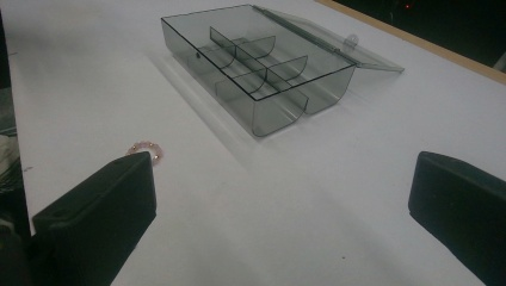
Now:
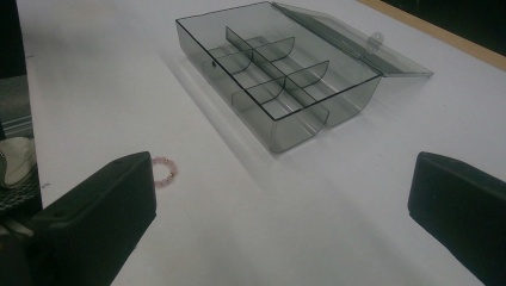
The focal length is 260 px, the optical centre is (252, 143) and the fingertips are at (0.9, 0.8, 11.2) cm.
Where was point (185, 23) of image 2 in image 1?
[171, 21]
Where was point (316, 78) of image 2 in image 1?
[296, 72]
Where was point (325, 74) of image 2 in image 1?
[304, 69]
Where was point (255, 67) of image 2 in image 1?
[239, 63]
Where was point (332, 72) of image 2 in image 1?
[311, 67]
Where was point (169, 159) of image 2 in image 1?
[154, 143]
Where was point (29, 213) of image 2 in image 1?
[9, 205]
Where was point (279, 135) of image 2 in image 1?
[261, 117]
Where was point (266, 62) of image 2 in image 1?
[249, 58]
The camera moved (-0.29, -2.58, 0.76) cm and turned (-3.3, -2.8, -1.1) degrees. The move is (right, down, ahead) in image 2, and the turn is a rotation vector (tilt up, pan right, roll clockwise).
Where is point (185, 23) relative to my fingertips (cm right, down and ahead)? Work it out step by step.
In image 1: (171, 21)
Lens distortion: small
Without the rotation = (171, 21) rotated by (3.3, 2.8, 1.1) degrees = (185, 3)
Disparity in y = 3 − 23 = -20 px
Pixels from centre = 3 − 143 = -140 px
Depth = (focal length × move down − pixels from centre × move ahead) / disparity = (260 × (-2.58) − (-140) × 0.76) / (-20) = (-670.8 − (-106.4)) / (-20) = -564.4 / (-20) = 28.2 cm
Right of the camera ≈ -7.3 cm
Down from the camera ≈ -13.2 cm
Offset = (right, down, depth) − fingertips = (-7.3, -13.2, 28.2) − (0.9, 0.8, 11.2) = (-8.2, -14.0, 17.0) cm
Between the fingers? no
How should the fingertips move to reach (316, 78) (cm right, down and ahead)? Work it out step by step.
In image 1: (296, 72)
Lens distortion: small
Without the rotation = (296, 72) rotated by (3.3, 2.8, 1.1) degrees = (312, 56)
Disparity in y = 56 − 78 = -22 px
Pixels from centre = 56 − 143 = -87 px
Depth = (focal length × move down − pixels from centre × move ahead) / disparity = (260 × (-2.58) − (-87) × 0.76) / (-22) = (-670.8 − (-66.12)) / (-22) = -604.68 / (-22) = 27.5 cm
Right of the camera ≈ 6.9 cm
Down from the camera ≈ -7.0 cm
Offset = (right, down, depth) − fingertips = (6.9, -7.0, 27.5) − (0.9, 0.8, 11.2) = (6.0, -7.8, 16.3) cm
Between the fingers? no
